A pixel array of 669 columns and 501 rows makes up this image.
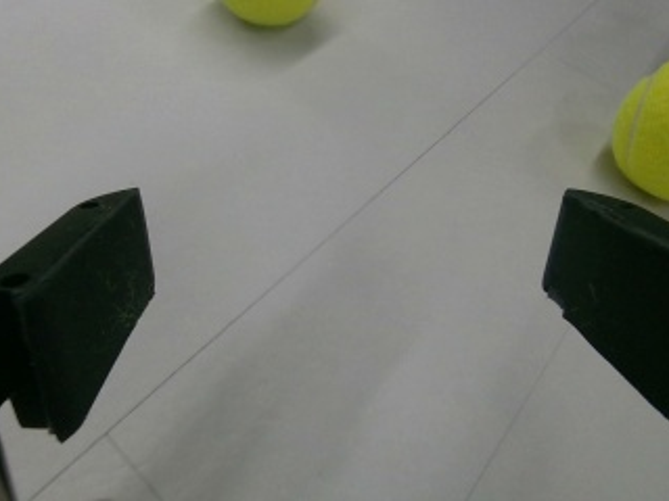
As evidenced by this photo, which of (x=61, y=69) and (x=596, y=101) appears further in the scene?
(x=596, y=101)

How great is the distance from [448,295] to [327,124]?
9.9 cm

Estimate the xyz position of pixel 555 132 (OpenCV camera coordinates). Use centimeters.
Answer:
(11.6, -6.2, 24.1)

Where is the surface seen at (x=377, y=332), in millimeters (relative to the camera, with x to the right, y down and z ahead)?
(15, 30, 164)

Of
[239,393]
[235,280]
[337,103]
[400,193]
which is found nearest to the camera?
[239,393]

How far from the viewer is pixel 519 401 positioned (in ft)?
0.52

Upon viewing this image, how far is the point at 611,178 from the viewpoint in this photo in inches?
9.05

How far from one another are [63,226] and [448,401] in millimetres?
128

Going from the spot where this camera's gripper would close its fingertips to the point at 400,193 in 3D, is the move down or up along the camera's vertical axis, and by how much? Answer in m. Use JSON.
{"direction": "up", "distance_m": 0.021}

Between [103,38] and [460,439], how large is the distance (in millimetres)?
244

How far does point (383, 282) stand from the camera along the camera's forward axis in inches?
6.89

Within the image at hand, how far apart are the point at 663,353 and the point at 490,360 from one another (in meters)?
0.10

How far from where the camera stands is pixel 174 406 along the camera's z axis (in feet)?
0.46

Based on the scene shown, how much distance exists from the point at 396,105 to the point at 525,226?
0.09 m

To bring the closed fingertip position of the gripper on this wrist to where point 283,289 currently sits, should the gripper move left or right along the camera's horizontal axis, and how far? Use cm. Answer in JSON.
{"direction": "left", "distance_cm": 2.0}

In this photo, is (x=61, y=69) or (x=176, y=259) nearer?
(x=176, y=259)

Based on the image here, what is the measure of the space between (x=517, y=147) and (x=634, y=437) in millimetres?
137

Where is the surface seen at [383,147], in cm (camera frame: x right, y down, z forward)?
(2.3, -4.9, 21.4)

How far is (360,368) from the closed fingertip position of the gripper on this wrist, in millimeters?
66

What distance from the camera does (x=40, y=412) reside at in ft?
0.22

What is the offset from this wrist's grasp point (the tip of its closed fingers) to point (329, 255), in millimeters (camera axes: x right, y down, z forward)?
(-3, 7, 69)

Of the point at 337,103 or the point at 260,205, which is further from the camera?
the point at 337,103

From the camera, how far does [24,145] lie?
0.601 ft

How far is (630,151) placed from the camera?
209 mm

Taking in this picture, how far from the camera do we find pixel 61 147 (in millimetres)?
185

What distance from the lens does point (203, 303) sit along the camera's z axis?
15.9 centimetres

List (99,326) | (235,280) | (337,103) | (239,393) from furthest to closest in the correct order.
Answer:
(337,103)
(235,280)
(239,393)
(99,326)
